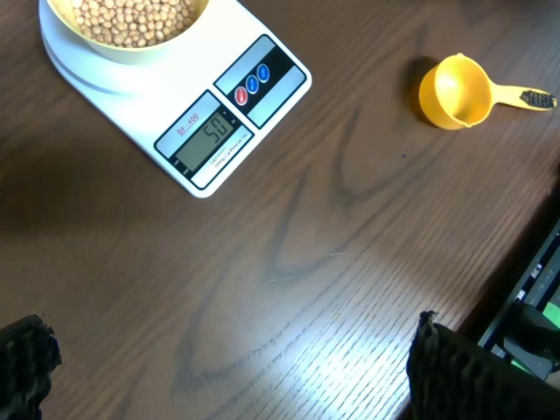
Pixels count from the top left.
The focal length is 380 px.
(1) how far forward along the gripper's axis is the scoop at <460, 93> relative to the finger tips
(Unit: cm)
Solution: about 29.9 centimeters
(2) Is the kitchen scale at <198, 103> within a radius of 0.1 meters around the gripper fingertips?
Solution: no
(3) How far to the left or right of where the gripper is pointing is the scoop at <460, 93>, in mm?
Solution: right 212 millimeters
